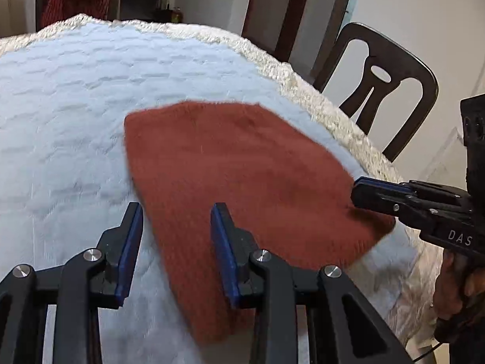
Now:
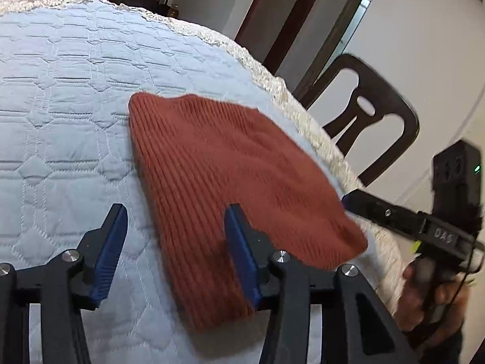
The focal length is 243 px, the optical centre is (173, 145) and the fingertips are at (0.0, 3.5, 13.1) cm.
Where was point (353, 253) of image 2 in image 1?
[370, 247]
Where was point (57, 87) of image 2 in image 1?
[57, 119]
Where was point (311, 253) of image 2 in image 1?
[322, 250]
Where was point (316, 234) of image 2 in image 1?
[327, 229]
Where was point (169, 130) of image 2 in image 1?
[165, 143]
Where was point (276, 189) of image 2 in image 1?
[281, 186]
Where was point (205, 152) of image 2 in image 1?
[204, 159]
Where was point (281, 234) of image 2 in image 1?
[287, 234]
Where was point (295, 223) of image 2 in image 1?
[303, 220]
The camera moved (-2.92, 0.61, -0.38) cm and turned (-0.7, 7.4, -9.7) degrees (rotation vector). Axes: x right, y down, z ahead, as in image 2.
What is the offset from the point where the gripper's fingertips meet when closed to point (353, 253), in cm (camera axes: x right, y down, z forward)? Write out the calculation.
Match in image 1: (370, 247)
Lens distortion: significant, but it mostly cancels in the depth
Corrected for the turn = (370, 247) rotated by (0.7, -7.4, 9.7) degrees = (305, 262)
Parallax in x = 305 − 353 = -48 px
Pixels from centre = 305 − 173 = 132 px
Depth = (focal length × move right − pixels from centre × move ahead) ÷ parallax = (243 × (-2.92) − 132 × (-0.38)) ÷ (-48) = (-709.56 − (-50.16)) ÷ (-48) = -659.4 ÷ (-48) = 13.7 cm
Right of the camera ≈ 14.0 cm
Down from the camera ≈ 8.4 cm
From the fingertips = (right, down, depth) − fingertips = (14.0, 8.4, 13.7) − (0.0, 3.5, 13.1) = (14.0, 4.9, 0.6) cm
Would closing now pinch that exact spot? no
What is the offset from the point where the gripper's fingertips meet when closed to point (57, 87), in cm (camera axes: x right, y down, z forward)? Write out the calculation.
Match in image 1: (57, 119)
Lens distortion: significant, but it mostly cancels in the depth
Corrected for the turn = (57, 119) rotated by (0.7, -7.4, 9.7) degrees = (23, 91)
Parallax in x = 23 − 57 = -34 px
Pixels from centre = 23 − 173 = -150 px
Depth = (focal length × move right − pixels from centre × move ahead) ÷ parallax = (243 × (-2.92) − (-150) × (-0.38)) ÷ (-34) = (-709.56 − 57) ÷ (-34) = -766.56 ÷ (-34) = 22.5 cm
Right of the camera ≈ -12.0 cm
Down from the camera ≈ -6.0 cm
From the fingertips = (right, down, depth) − fingertips = (-12.0, -6.0, 22.5) − (0.0, 3.5, 13.1) = (-12.0, -9.5, 9.4) cm
Would closing now pinch that exact spot? no
